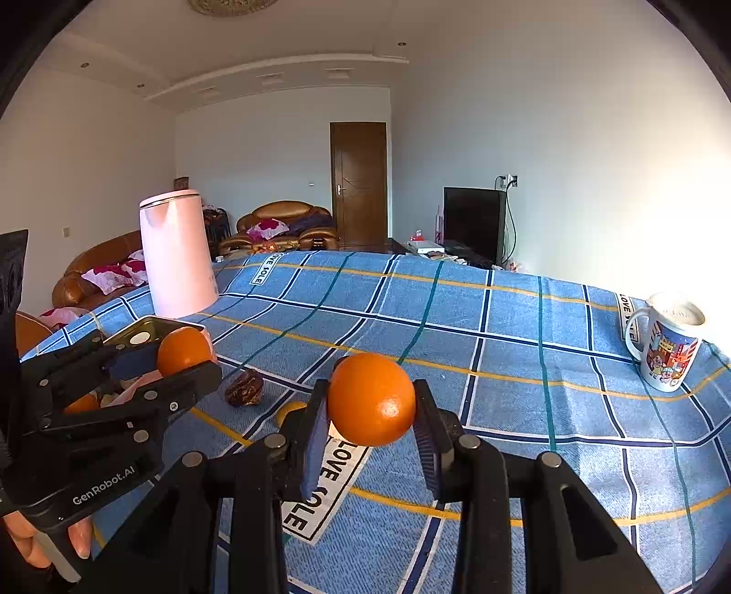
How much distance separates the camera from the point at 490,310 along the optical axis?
0.349 m

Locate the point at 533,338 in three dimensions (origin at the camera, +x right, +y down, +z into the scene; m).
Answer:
(0.207, 0.030, 0.309)

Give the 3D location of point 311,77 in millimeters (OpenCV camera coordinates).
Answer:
(-826, -3418, 2905)

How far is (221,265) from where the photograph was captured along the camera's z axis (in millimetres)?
580

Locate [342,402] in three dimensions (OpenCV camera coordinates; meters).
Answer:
(-0.010, 0.032, 0.099)

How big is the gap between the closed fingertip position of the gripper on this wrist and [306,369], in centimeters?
16.7

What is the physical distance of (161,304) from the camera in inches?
15.69

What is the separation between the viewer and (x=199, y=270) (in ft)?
1.382

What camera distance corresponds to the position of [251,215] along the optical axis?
3552 millimetres

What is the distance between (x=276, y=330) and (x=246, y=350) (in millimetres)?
57

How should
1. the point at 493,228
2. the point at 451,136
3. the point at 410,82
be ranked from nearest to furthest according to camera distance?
the point at 493,228
the point at 451,136
the point at 410,82

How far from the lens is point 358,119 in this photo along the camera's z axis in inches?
143.01

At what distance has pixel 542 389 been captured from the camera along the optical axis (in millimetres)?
231

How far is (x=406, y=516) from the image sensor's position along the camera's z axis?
138mm

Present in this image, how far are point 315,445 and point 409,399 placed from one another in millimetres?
39

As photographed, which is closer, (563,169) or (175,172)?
(563,169)

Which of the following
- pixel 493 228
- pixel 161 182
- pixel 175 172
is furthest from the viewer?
pixel 175 172

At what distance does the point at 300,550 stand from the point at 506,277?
15.73 inches

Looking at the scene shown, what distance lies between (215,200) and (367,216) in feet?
8.124

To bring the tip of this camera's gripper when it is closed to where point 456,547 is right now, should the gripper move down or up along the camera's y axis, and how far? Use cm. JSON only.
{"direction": "down", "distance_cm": 9.7}

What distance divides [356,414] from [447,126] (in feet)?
8.978

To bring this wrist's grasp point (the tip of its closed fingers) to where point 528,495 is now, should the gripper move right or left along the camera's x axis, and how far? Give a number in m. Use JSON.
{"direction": "right", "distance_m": 0.045}

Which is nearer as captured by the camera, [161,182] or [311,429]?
[311,429]

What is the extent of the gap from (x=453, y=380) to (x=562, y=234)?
130.4 centimetres

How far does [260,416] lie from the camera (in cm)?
21.8

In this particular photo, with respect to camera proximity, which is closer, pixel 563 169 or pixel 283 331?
pixel 283 331

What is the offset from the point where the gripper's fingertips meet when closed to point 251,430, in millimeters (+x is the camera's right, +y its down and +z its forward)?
(-98, 59, 74)
